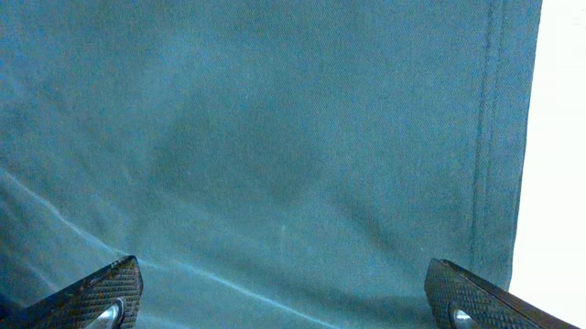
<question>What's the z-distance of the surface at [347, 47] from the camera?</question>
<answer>It's roughly 0.149 metres from the lens.</answer>
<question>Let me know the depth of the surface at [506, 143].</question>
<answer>I'd estimate 0.148 metres.</answer>
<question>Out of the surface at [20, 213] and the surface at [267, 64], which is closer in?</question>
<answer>The surface at [267, 64] is in front.</answer>
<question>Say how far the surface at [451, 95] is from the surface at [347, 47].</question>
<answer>Around 0.057 metres, point to point.</answer>
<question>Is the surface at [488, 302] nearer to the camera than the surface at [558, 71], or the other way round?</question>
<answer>The surface at [488, 302] is closer to the camera.</answer>
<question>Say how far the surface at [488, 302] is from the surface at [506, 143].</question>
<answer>Roughly 0.111 metres in a straight line.</answer>
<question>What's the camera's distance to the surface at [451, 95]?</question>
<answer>The surface at [451, 95] sits about 0.146 metres away.</answer>
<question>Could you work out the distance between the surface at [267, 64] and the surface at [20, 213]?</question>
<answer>Around 0.232 metres.</answer>
